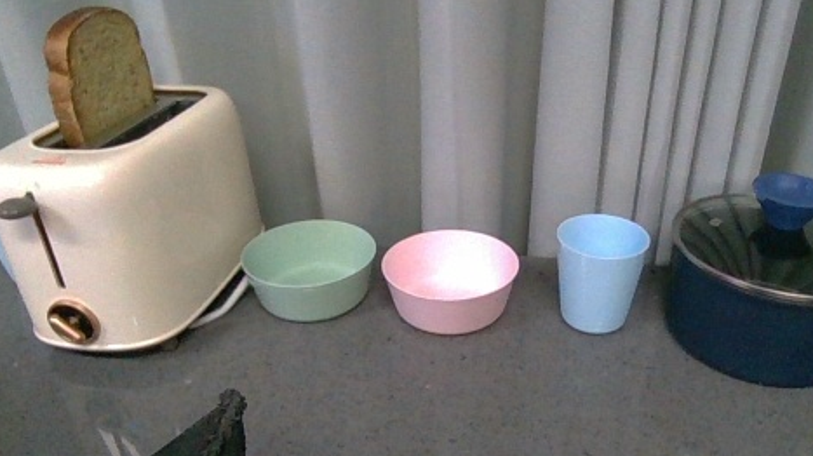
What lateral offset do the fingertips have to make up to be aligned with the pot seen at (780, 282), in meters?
That's 0.211 meters to the right.

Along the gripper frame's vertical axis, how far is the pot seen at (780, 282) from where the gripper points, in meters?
You'd move 0.184 meters down.

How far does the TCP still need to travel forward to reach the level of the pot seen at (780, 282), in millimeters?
Close to 345 millimeters.

